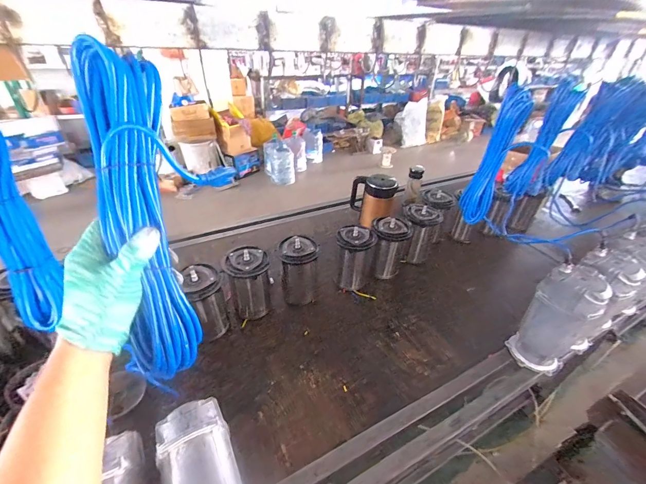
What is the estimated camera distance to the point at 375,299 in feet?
3.404

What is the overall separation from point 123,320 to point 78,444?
0.109 meters

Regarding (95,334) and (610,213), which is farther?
(610,213)

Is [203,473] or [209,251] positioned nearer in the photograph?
[203,473]

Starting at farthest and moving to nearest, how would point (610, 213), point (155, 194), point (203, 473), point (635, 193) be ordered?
point (610, 213) → point (635, 193) → point (203, 473) → point (155, 194)

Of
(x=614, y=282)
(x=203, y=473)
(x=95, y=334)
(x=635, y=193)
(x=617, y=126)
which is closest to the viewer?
(x=95, y=334)

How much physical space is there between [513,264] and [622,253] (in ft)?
1.636

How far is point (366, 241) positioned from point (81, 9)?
0.842 metres

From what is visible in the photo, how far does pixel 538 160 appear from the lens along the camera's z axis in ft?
3.065

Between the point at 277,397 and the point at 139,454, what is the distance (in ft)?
1.004

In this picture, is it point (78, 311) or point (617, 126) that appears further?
point (617, 126)

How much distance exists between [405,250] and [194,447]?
900 mm

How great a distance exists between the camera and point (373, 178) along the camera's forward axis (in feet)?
4.416

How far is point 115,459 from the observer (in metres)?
0.529

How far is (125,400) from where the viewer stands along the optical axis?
0.737 meters

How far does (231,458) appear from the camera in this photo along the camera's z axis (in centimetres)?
57.8

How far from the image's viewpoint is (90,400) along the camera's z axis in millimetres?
290

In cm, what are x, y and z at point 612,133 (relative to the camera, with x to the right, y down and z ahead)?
(100.6, -37.6, 104.3)

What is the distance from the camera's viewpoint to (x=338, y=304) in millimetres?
1039

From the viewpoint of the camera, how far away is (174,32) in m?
0.436

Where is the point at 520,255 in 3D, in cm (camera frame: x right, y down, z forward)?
(86.7, 5.7, 131.7)

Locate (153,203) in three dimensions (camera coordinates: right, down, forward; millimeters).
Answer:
(-190, -43, 337)

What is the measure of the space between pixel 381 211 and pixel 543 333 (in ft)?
2.494
